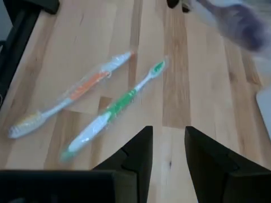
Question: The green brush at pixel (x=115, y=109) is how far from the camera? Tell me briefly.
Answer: Somewhere near 239 mm.

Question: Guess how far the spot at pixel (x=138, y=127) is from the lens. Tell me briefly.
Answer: 240 mm, roughly.

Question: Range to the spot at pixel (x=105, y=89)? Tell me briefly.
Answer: Approximately 248 mm.

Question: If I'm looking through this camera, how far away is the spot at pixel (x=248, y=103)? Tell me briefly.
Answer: Somewhere near 317 mm.

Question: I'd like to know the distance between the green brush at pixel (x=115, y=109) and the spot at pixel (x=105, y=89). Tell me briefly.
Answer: roughly 31 mm

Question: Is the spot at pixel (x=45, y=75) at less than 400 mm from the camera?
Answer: Yes

